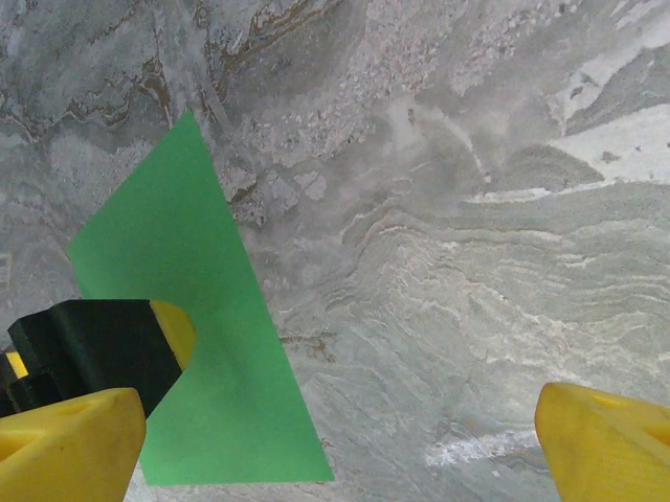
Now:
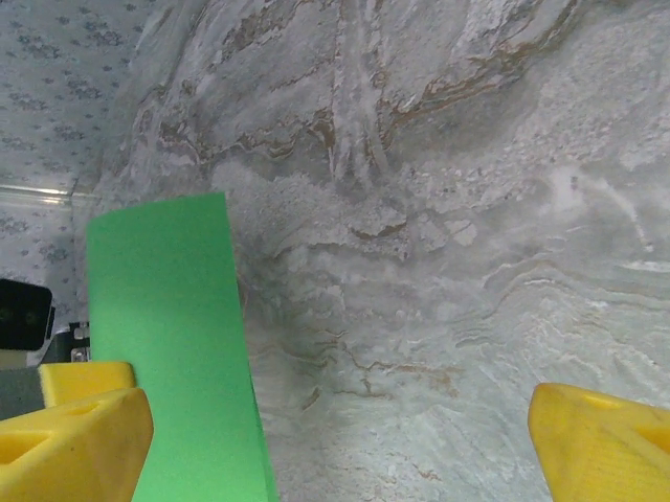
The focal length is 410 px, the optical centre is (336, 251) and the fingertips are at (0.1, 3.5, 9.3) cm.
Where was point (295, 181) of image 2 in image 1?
[138, 150]
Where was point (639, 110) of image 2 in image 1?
[461, 25]
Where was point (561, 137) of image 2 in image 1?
[393, 65]
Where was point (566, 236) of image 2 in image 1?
[411, 176]
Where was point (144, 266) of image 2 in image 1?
out of view
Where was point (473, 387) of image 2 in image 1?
[348, 349]
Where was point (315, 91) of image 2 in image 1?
[138, 39]
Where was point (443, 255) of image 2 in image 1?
[298, 214]
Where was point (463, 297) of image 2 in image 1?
[324, 257]
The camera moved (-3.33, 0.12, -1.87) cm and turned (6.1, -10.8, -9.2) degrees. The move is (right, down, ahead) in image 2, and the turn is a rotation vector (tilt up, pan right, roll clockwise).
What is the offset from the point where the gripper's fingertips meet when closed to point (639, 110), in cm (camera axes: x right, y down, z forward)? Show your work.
In image 1: (461, 25)
Lens distortion: small
Corrected for the turn = (461, 25) rotated by (-6.1, 10.8, 9.2) degrees = (576, 92)
Shift in x = 576 − 639 = -63 px
Pixels from centre = 576 − 336 = 240 px
Depth = (focal length × move right − pixels from centre × move ahead) ÷ shift = (410 × (-3.33) − 240 × (-1.87)) ÷ (-63) = (-1365.3 − (-448.8)) ÷ (-63) = -916.5 ÷ (-63) = 14.5 cm
Right of the camera = (x − centre x) × depth ÷ focal length = (639 − 336) × 14.5 ÷ 410 = 10.7 cm
Down from the camera = (y − centre y) × depth ÷ focal length = (110 − 251) × 14.5 ÷ 410 = -5.0 cm
Offset = (right, down, depth) − fingertips = (10.7, -5.0, 14.5) − (0.1, 3.5, 9.3) = (10.6, -8.5, 5.2) cm
Between the fingers? no
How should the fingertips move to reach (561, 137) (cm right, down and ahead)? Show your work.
In image 1: (393, 65)
Lens distortion: small
Corrected for the turn = (393, 65) rotated by (-6.1, 10.8, 9.2) degrees = (497, 125)
Shift in x = 497 − 561 = -64 px
Pixels from centre = 497 − 336 = 161 px
Depth = (focal length × move right − pixels from centre × move ahead) ÷ shift = (410 × (-3.33) − 161 × (-1.87)) ÷ (-64) = (-1365.3 − (-301.07)) ÷ (-64) = -1064.23 ÷ (-64) = 16.6 cm
Right of the camera = (x − centre x) × depth ÷ focal length = (561 − 336) × 16.6 ÷ 410 = 9.1 cm
Down from the camera = (y − centre y) × depth ÷ focal length = (137 − 251) × 16.6 ÷ 410 = -4.6 cm
Offset = (right, down, depth) − fingertips = (9.1, -4.6, 16.6) − (0.1, 3.5, 9.3) = (9.0, -8.1, 7.3) cm
Between the fingers? no
